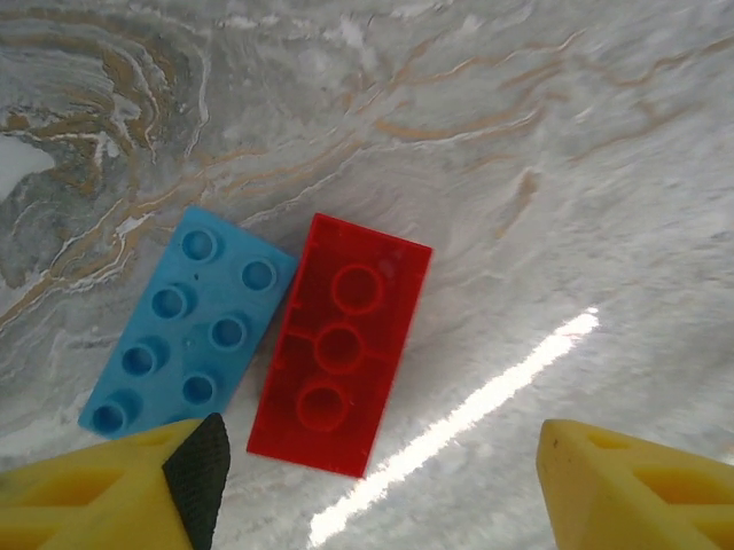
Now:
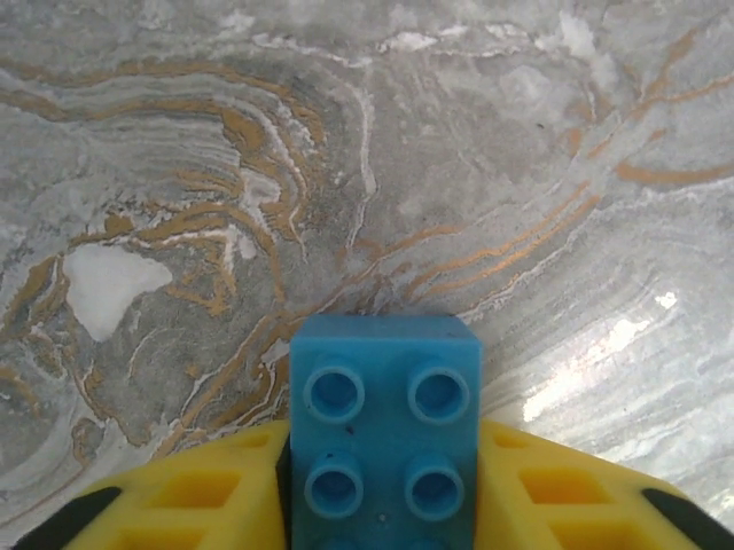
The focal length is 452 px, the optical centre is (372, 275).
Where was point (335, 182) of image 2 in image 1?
[180, 111]
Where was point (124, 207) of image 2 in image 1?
[23, 110]
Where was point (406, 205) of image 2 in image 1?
[228, 132]
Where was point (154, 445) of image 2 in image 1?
[26, 288]
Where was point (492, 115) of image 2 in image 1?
[292, 78]
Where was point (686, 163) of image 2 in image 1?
[421, 125]
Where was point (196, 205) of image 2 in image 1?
[78, 115]
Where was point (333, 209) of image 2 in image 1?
[177, 129]
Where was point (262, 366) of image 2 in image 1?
[115, 235]
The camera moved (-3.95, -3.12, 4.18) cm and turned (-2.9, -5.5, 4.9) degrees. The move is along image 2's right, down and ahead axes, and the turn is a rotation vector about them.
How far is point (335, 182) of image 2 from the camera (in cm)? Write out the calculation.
Match in image 1: (180, 111)
Lens distortion: small
Without the rotation = (180, 111) rotated by (2.9, 5.5, -4.9) degrees = (212, 106)
Disparity in x = 212 - 335 = -123 px
Pixels from centre = 212 - 372 = -160 px
Depth = (focal length * move right - pixels from centre * move ahead) / disparity = (452 * (-3.95) - (-160) * 4.18) / (-123) = (-1785.4 - (-668.8)) / (-123) = -1116.6 / (-123) = 9.1 cm
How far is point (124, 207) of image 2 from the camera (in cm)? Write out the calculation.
Match in image 1: (23, 110)
Lens distortion: small
Without the rotation = (23, 110) rotated by (2.9, 5.5, -4.9) degrees = (70, 123)
Disparity in y = 123 - 207 = -84 px
Pixels from centre = 123 - 275 = -152 px
Depth = (focal length * move down - pixels from centre * move ahead) / disparity = (452 * (-3.12) - (-152) * 4.18) / (-84) = (-1410.24 - (-635.36)) / (-84) = -774.88 / (-84) = 9.2 cm
